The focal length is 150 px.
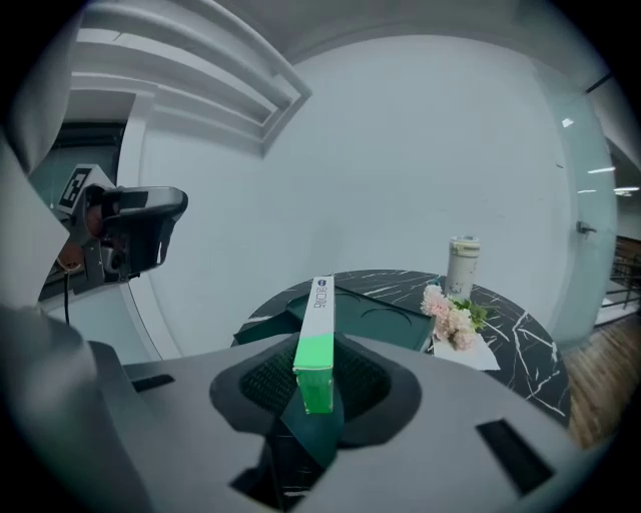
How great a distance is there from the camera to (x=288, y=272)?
122.4cm

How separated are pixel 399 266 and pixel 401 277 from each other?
0.971 ft

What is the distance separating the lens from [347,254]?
3.199 ft

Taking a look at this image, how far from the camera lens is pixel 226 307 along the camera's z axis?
0.944 m

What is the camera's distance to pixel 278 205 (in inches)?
44.54

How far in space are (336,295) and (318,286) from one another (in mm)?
213

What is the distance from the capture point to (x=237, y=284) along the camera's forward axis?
1.022 m

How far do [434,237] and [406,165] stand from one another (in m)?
0.435

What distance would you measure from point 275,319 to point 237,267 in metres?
0.909

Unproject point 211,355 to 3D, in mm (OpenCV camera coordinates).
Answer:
(-57, 51, 62)

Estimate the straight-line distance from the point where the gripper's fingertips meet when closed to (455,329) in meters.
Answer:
0.275

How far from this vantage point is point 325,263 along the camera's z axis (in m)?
1.067

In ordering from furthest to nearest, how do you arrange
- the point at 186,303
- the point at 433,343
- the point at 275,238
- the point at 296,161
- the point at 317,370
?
the point at 275,238
the point at 296,161
the point at 186,303
the point at 433,343
the point at 317,370

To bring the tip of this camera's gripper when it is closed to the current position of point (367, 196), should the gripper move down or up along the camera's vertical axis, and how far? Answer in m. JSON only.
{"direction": "up", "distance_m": 0.429}

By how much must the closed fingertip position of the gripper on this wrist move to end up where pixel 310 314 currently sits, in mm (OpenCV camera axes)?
(0, -12, 5)

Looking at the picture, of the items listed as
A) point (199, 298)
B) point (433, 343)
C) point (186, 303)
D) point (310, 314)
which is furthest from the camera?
point (199, 298)

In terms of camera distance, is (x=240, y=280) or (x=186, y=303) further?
(x=240, y=280)

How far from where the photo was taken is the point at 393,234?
82.8 cm

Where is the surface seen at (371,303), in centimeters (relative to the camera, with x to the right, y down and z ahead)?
(10.0, 8.6, 28.4)

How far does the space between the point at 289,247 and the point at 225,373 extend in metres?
1.145

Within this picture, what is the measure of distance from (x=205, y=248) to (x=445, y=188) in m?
1.440

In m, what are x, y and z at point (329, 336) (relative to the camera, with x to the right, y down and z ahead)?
(0.006, 0.053, 0.098)

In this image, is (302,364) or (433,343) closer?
(302,364)

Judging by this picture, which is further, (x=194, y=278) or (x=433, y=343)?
(x=194, y=278)

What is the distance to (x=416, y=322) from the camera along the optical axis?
0.676 feet

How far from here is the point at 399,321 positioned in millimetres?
220

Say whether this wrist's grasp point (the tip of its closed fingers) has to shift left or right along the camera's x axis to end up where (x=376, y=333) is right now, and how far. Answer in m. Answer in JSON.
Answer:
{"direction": "right", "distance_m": 0.088}
